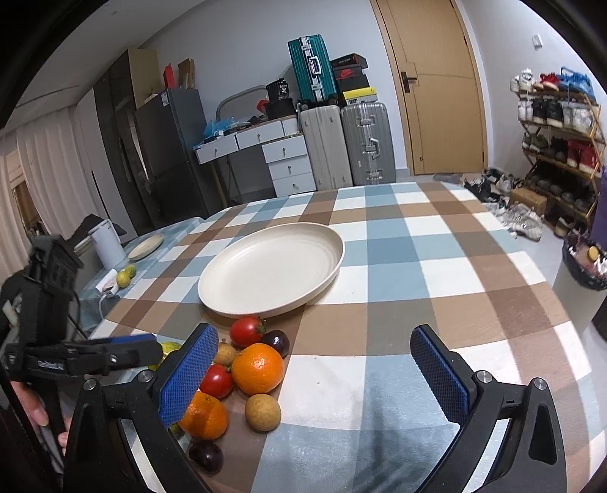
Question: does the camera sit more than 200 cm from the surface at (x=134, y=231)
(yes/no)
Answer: Yes

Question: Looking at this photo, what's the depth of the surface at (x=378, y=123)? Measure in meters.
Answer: Approximately 1.439 m

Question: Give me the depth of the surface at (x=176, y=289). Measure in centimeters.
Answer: Approximately 33.3 cm

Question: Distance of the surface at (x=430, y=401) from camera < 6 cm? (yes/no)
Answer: No

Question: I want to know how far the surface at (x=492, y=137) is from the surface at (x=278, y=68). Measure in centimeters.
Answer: Approximately 227.7 cm

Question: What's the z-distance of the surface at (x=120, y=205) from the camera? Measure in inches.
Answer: Approximately 85.1 in

